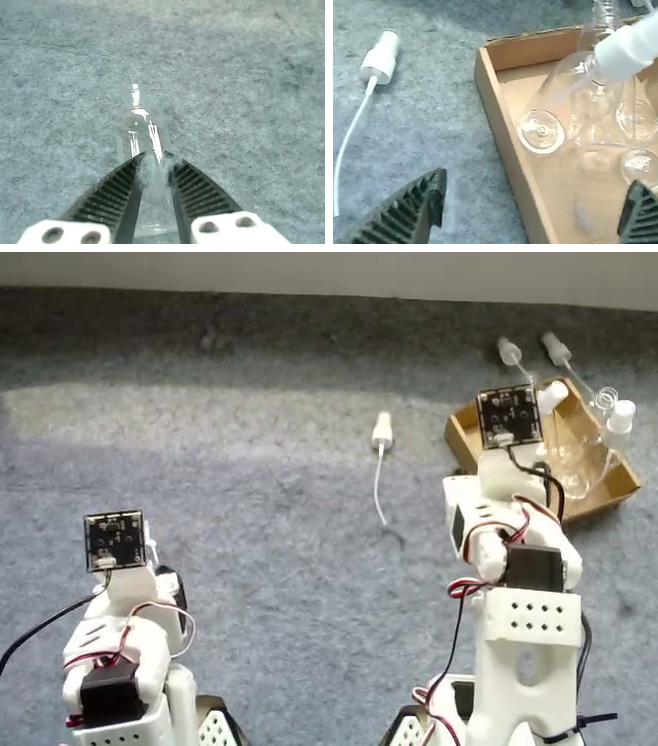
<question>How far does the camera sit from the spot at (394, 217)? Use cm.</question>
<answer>9.9 centimetres</answer>
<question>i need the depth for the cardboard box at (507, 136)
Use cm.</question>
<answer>23.9 centimetres</answer>
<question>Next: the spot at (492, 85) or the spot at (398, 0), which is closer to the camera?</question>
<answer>the spot at (492, 85)</answer>
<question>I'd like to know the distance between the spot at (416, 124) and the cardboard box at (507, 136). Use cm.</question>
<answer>7.3 centimetres</answer>
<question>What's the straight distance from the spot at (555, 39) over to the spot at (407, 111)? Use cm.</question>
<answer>12.9 centimetres</answer>
